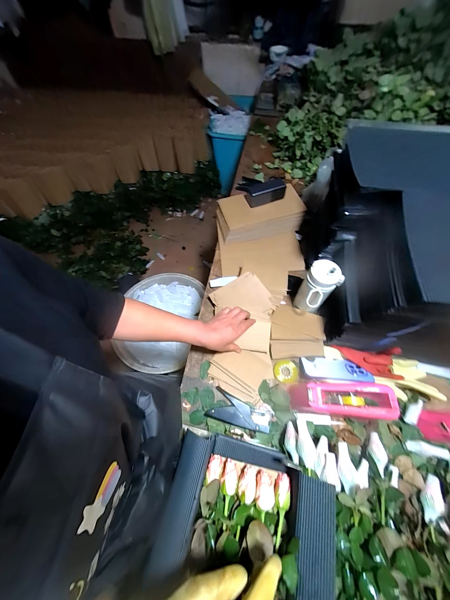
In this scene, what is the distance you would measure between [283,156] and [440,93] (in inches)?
20.15

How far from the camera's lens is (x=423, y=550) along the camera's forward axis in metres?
0.393

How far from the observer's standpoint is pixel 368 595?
1.042ft

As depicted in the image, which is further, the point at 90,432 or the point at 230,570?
the point at 230,570

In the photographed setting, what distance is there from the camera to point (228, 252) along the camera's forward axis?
0.743m

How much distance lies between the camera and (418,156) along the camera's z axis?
47.0cm

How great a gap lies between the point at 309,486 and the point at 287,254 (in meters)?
0.593

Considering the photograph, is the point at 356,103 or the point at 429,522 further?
the point at 356,103

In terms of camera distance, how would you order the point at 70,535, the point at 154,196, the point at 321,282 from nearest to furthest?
the point at 70,535, the point at 321,282, the point at 154,196

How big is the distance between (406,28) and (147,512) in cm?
165.7

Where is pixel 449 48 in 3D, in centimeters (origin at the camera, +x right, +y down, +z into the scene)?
(77.7, -87.1, 73.9)

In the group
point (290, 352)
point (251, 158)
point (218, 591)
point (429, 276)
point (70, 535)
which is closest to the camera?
point (70, 535)

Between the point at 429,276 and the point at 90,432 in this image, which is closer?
the point at 90,432

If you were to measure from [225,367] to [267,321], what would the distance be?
0.170 meters

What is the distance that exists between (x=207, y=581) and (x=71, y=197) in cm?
220.7

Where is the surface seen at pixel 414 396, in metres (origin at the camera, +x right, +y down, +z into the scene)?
(0.463, 0.235, 0.521)

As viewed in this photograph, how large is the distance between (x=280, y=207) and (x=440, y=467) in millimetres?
787

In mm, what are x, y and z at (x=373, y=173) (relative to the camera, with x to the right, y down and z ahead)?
(368, -313, 527)

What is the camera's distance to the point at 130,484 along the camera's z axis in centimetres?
29.4

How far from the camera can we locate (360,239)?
1.582ft

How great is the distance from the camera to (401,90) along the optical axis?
0.597 metres

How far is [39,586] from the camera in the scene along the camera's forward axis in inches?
5.88

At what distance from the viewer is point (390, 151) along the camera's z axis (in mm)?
473
